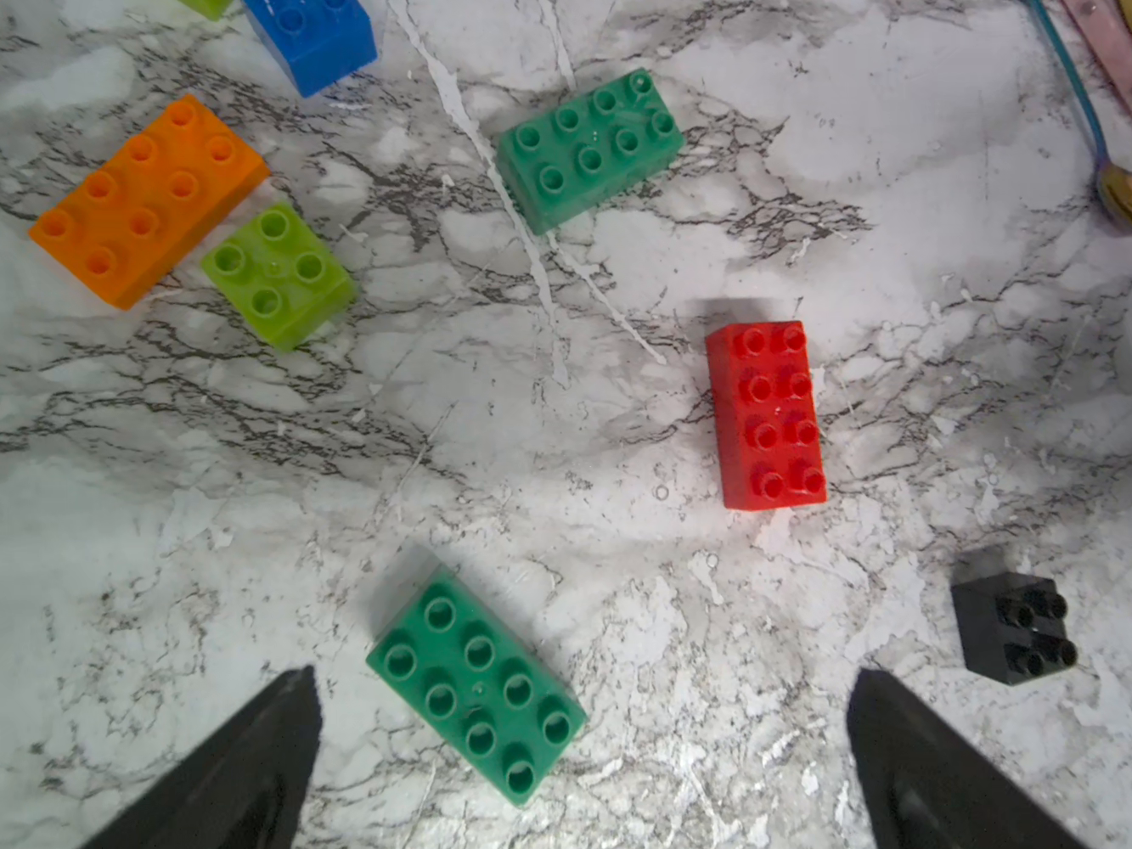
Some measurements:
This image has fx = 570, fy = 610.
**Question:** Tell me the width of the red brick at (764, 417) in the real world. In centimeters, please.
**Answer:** Approximately 3.5 cm.

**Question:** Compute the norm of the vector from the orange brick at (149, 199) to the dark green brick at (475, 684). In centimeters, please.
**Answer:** Approximately 17.3 cm.

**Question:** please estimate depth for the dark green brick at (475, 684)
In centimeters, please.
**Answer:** Approximately 17.1 cm.

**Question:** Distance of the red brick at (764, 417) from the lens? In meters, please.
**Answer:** Approximately 0.202 m.

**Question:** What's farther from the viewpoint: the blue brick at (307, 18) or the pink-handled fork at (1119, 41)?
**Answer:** The pink-handled fork.

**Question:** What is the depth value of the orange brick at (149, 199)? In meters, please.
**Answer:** Approximately 0.178 m.

